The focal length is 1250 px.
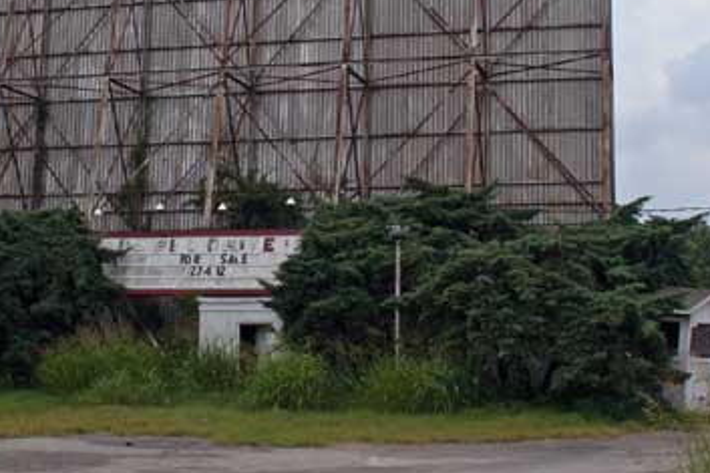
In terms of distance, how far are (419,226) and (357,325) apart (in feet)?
8.26

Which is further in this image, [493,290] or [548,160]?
[548,160]

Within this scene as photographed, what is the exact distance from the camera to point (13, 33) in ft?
118

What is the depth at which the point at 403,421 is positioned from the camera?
64.4 ft

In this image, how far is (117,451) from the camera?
16.4 metres

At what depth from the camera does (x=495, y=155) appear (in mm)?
32408

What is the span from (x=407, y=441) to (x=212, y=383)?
7.26 meters

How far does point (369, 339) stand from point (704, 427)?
1514 centimetres

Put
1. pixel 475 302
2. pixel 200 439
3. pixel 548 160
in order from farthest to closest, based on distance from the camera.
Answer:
pixel 548 160 → pixel 475 302 → pixel 200 439

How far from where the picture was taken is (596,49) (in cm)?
3220

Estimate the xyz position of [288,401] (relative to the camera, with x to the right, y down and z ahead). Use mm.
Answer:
(-1166, 2875, 21823)

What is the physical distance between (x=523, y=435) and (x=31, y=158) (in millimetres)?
20932

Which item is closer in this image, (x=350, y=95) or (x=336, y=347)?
(x=336, y=347)

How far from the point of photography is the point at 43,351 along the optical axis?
26117 millimetres

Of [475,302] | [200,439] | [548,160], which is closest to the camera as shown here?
[200,439]

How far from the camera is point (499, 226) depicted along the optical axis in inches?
993

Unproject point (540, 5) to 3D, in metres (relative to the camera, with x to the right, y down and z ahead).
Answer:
(4.81, -6.04, 32.89)

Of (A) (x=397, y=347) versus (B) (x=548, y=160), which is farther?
(B) (x=548, y=160)

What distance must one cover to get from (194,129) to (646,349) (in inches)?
638

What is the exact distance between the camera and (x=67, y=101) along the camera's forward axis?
35.4 metres

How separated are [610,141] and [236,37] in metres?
10.7

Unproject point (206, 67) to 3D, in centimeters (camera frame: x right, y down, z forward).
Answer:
(-416, -473, 3463)

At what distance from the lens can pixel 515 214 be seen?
85.9ft
